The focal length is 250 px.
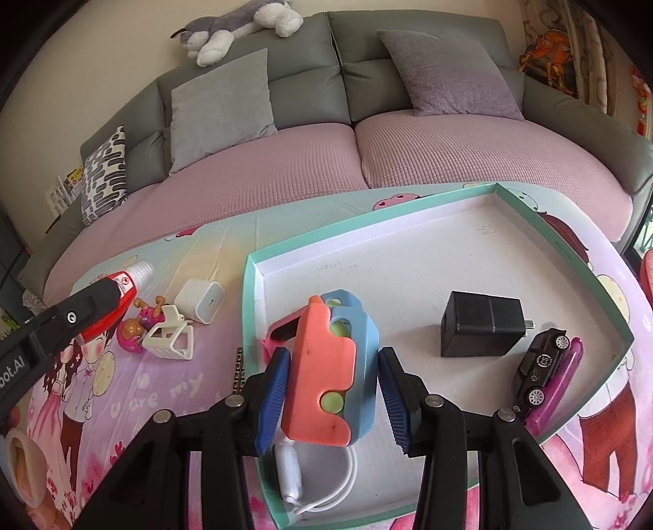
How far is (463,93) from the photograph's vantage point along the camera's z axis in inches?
19.23

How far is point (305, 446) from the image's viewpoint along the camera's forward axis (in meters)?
0.14

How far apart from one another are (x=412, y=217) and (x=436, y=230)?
2.8 centimetres

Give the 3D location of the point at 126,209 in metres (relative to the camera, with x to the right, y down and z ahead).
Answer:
(-0.778, -0.300, 0.684)

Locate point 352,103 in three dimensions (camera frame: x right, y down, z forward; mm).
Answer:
(74, -637, 695)

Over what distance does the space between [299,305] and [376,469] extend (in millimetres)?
144

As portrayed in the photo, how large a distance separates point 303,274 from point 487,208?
0.22 m

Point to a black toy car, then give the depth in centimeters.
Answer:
(538, 373), 10.6 centimeters

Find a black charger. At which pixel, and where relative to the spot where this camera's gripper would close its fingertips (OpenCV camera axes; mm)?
(482,323), offset (86, -16, -3)

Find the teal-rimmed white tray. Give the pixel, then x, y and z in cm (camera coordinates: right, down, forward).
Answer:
(408,253), at (7.2, -3.2, 22.5)

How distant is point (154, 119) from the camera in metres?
0.73

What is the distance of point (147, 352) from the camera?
8.70 inches

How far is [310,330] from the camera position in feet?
0.39

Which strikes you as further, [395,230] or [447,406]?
[395,230]

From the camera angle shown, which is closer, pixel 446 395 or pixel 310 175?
pixel 446 395

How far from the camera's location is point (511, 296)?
0.559ft

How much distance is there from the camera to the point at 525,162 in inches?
12.83

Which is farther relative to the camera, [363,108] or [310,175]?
[363,108]

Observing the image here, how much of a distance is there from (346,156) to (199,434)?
52.5cm

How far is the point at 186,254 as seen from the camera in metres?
0.31

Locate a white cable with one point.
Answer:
(289, 473)
